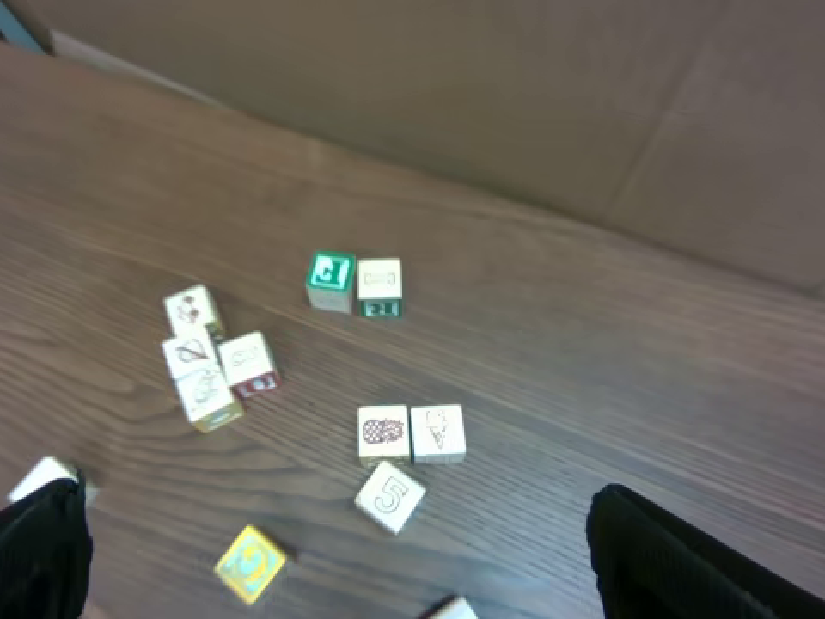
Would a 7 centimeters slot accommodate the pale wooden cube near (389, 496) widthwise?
Yes.
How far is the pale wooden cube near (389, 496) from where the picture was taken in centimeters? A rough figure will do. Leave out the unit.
32
